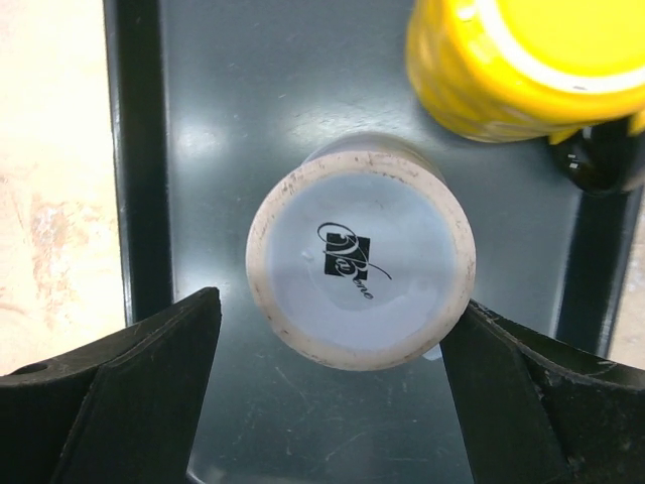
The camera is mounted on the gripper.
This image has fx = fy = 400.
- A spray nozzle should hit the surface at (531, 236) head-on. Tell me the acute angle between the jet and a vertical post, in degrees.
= 0
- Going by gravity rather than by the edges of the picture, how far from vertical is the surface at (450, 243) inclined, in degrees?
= 85
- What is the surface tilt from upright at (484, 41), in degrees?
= 63
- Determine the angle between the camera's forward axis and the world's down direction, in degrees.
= 14
